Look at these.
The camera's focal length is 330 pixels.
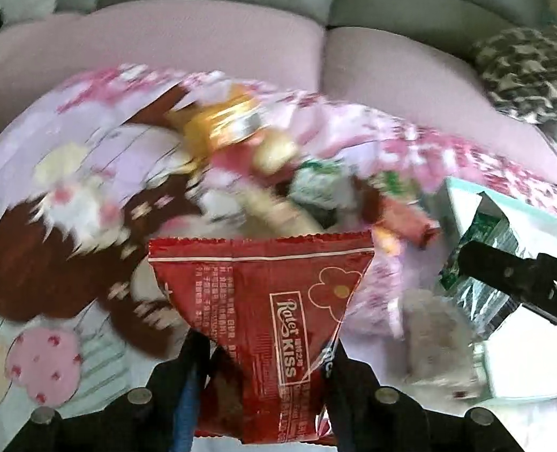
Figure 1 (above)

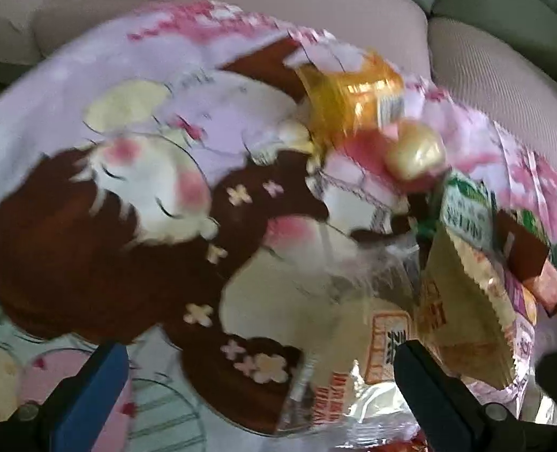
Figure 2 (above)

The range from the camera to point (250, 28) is thirty-one centimetres.
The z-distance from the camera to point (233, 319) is sixteen centimetres.
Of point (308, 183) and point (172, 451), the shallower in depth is point (172, 451).
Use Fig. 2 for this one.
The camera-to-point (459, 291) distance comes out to eleven centimetres.
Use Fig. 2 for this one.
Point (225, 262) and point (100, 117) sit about fourteen centimetres from each other.
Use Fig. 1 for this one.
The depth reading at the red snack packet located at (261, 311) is nine centimetres.
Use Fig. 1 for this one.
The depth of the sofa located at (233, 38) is fifty-eight centimetres.
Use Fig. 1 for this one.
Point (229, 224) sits twenty-seven centimetres from the camera.
